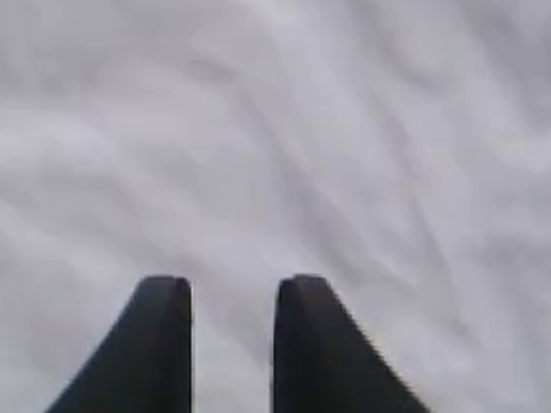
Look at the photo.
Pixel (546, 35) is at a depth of 0.283 m.
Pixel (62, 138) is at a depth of 0.274 m.
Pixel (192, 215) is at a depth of 0.281 m.
